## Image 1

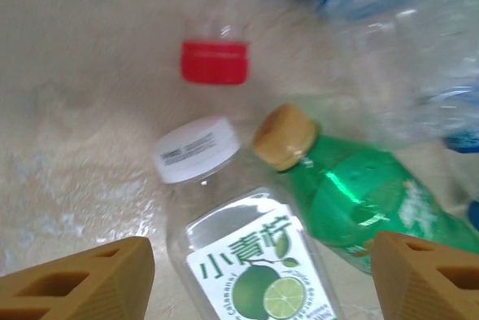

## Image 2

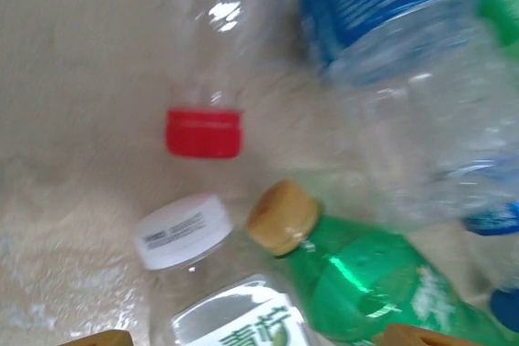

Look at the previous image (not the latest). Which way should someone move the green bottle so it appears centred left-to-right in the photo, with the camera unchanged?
left

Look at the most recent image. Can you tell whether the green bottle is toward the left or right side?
right

